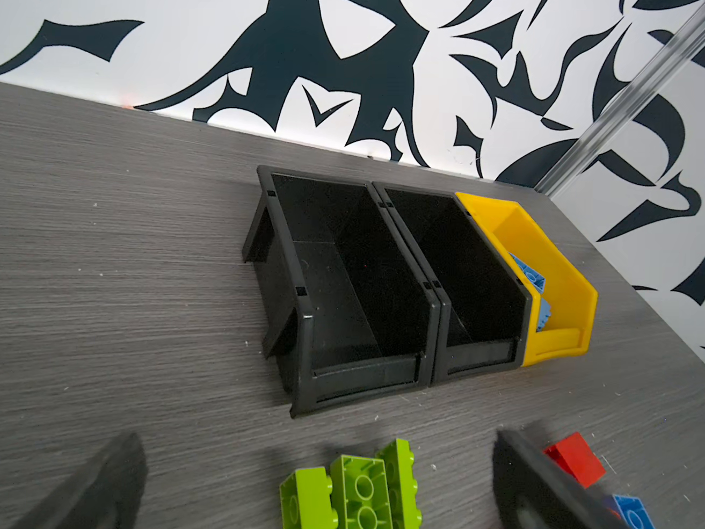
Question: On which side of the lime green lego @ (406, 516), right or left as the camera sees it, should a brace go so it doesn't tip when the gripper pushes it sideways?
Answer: right

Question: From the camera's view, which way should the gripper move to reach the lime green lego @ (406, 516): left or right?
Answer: right

